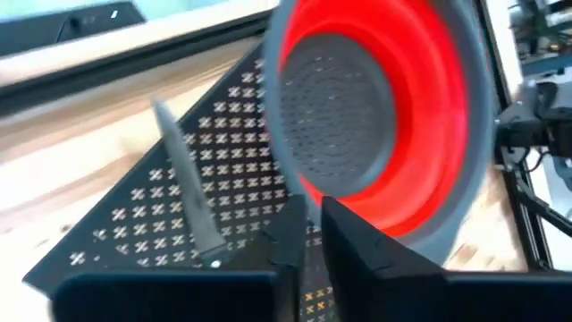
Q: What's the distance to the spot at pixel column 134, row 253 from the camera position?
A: Depth: 0.183 metres.
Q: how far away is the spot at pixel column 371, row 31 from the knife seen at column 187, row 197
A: Roughly 0.193 metres in a straight line.
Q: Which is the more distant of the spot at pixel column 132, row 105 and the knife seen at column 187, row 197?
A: Farther: the spot at pixel column 132, row 105
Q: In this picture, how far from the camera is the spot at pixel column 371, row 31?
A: 0.235 metres from the camera.
